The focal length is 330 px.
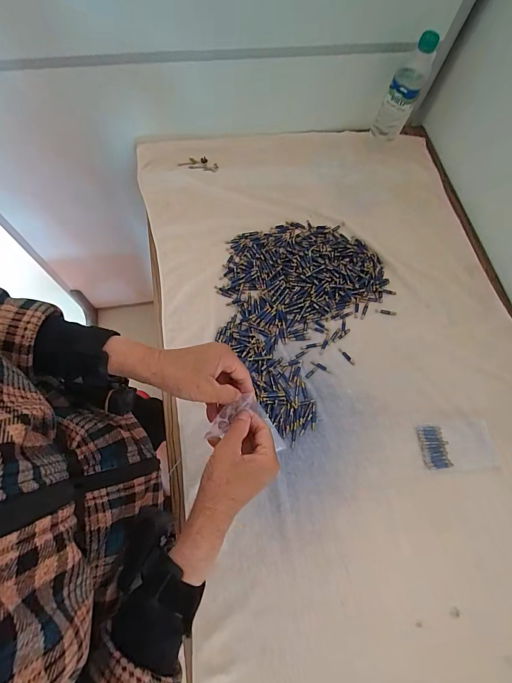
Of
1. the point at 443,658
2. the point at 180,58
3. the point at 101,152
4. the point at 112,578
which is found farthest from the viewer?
the point at 101,152

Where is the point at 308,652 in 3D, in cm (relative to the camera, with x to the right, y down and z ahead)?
(7.1, 41.7, 44.4)

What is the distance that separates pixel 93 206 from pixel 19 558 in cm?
101.3

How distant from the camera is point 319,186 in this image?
0.729 meters

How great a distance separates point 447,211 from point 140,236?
881mm

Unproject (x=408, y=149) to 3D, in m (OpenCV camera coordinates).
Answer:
(0.355, -0.449, 0.773)

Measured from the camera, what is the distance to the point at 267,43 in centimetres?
59.8

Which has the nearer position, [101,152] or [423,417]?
[423,417]

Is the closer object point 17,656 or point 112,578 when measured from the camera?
point 17,656

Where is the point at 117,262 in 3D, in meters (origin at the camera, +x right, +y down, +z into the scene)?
(-0.481, -0.272, 1.145)

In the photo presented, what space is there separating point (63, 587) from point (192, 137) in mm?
817

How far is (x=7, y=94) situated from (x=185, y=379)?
720mm

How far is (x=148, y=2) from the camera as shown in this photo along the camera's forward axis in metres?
0.437

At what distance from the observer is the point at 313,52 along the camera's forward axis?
643 mm

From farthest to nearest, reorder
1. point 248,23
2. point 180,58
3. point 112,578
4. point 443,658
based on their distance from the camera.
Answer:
point 180,58 → point 248,23 → point 443,658 → point 112,578

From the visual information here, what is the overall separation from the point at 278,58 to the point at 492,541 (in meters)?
0.946

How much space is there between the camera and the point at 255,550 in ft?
1.594

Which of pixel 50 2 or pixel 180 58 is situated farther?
pixel 180 58

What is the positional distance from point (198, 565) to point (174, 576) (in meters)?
0.021

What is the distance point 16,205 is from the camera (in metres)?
0.877

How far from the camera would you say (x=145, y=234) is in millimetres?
1088

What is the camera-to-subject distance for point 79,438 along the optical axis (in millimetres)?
328

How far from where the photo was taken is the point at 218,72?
2.154 feet
